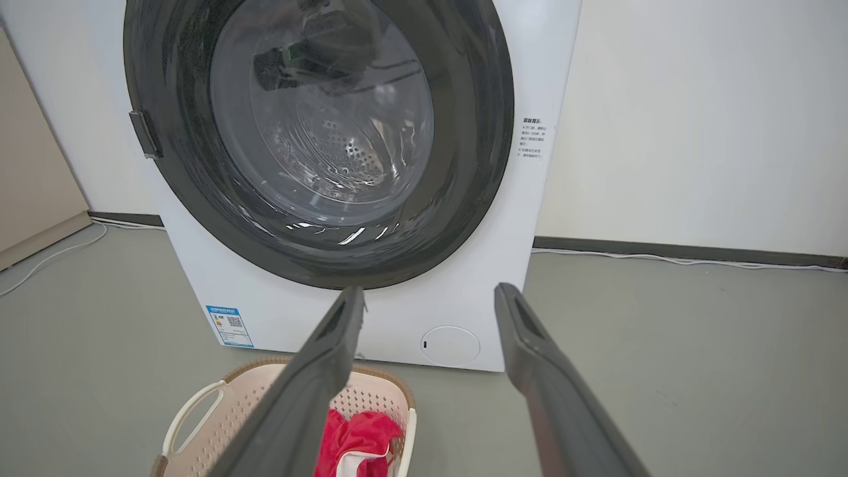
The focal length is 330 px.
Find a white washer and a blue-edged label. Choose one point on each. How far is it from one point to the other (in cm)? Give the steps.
White washer: at (346, 120), depth ≈ 44.8 cm
Blue-edged label: at (225, 317), depth ≈ 64.7 cm
Difference across the image ≈ 42.9 cm
Depth difference = 64.7 - 44.8 = 19.9 cm
Distance = √(difference across the image² + depth difference²) = √(42.9² + 19.9²) = 47.3 cm
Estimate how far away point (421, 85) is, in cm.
39.4
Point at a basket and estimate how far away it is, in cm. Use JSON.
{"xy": [375, 391], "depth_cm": 49.7}
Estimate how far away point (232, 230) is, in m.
0.504
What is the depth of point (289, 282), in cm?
56.8
